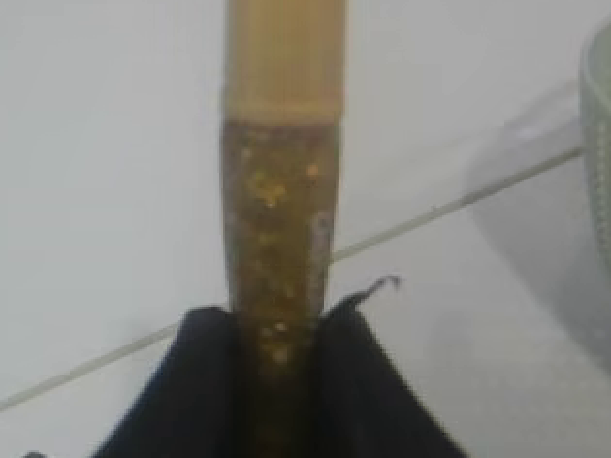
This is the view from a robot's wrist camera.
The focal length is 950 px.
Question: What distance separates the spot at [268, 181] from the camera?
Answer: 4.0 inches

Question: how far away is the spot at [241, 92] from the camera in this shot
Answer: 3.9 inches

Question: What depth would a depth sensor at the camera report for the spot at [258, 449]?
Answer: 4.3 inches

